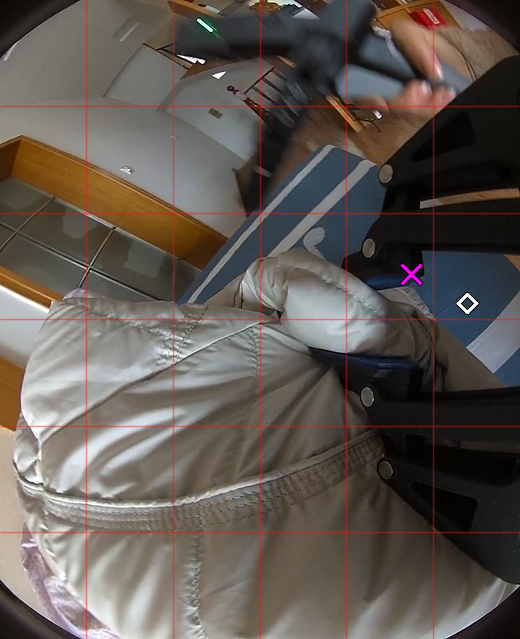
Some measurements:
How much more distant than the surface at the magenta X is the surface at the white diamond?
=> roughly 2.8 in
